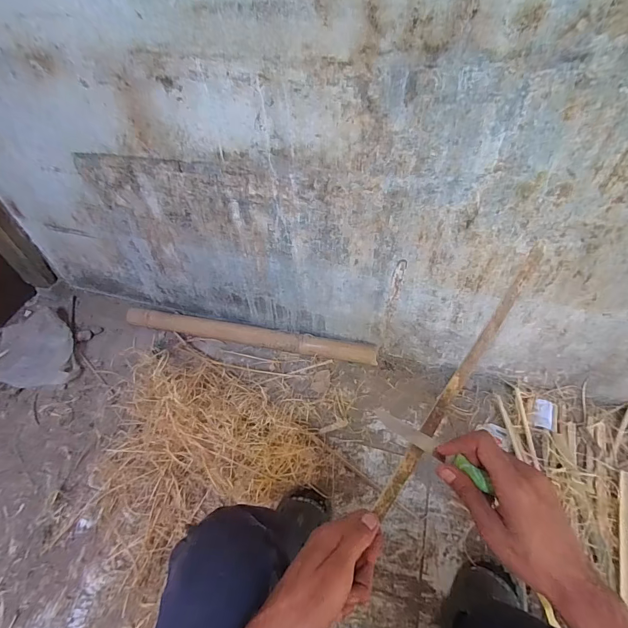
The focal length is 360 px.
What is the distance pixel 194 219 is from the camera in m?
0.98

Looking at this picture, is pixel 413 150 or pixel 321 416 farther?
pixel 321 416

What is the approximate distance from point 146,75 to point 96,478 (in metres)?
1.00

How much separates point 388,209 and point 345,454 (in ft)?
2.15

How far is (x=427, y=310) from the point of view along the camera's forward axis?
98.7cm

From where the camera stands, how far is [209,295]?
122.9cm

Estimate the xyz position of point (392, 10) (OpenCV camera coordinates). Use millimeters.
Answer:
(118, -454, 536)

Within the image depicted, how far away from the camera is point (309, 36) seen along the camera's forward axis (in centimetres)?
59.0

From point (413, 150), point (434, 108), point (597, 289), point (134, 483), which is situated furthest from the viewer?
point (134, 483)

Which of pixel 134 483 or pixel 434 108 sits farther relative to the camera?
pixel 134 483

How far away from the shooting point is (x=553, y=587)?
11.73 inches

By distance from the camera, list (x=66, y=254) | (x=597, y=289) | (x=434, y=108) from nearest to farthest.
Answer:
(x=434, y=108), (x=597, y=289), (x=66, y=254)

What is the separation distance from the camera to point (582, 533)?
32.08 inches

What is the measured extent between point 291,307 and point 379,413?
0.42m

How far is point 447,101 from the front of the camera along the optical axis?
1.977 ft

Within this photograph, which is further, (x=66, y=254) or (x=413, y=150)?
(x=66, y=254)

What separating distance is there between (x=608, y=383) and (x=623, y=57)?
2.742 ft

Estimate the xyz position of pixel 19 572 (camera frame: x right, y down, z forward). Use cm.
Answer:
(-71.8, 62.9, 87.2)

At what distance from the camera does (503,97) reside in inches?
22.68

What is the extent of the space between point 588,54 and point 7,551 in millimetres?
1565

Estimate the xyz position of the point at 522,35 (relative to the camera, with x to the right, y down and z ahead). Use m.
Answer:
(0.300, -0.400, 0.515)

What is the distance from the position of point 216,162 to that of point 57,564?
104.4 centimetres

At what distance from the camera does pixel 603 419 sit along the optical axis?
100.9 centimetres
